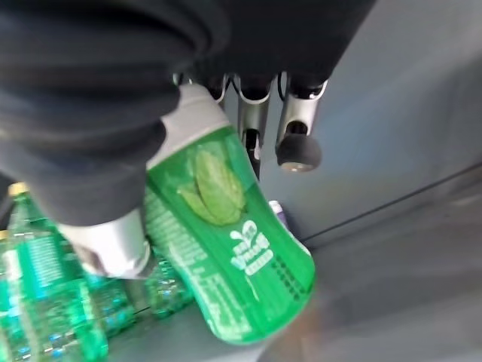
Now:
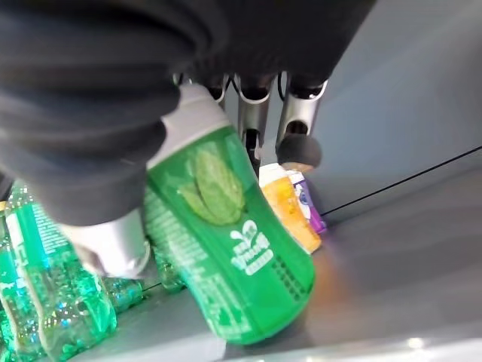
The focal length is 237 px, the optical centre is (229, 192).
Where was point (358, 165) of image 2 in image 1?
[347, 191]
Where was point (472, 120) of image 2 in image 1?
[449, 153]
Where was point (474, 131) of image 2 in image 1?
[451, 163]
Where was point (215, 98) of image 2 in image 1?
on the gripper
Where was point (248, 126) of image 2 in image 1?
on the gripper
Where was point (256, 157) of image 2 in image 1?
on the gripper
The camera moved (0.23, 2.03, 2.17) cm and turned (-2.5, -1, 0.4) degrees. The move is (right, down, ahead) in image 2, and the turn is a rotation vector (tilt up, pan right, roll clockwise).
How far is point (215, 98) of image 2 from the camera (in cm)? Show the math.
Same point in image 1: it moves with the camera, so can't triangulate
Depth by eye ≈ 12.4 cm
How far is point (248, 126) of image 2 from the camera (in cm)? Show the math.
Same point in image 1: it moves with the camera, so can't triangulate
Depth by eye ≈ 14.0 cm
